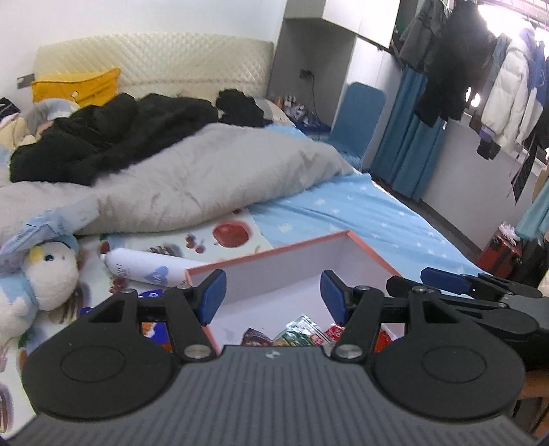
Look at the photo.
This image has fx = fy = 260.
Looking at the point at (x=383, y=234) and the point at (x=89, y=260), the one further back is the point at (x=383, y=234).
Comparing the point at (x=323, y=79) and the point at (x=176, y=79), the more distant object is the point at (x=323, y=79).
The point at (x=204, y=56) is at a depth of 152 cm.
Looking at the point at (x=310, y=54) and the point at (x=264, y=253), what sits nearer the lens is the point at (x=264, y=253).
